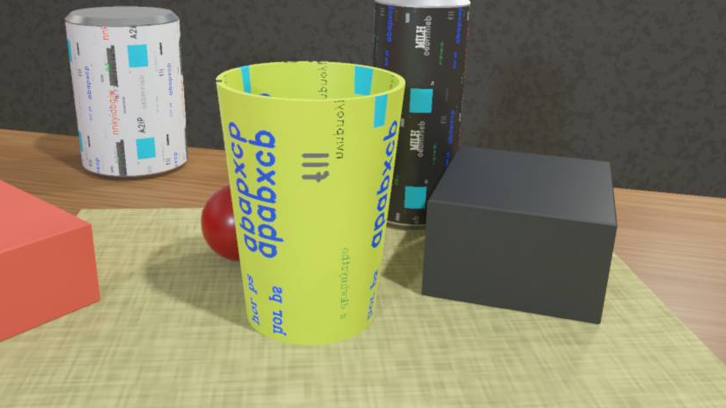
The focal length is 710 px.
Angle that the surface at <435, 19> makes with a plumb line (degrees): 0°
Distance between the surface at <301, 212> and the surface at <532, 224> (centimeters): 10.9cm
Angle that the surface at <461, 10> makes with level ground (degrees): 90°
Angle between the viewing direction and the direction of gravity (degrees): 68°
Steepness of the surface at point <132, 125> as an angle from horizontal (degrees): 90°
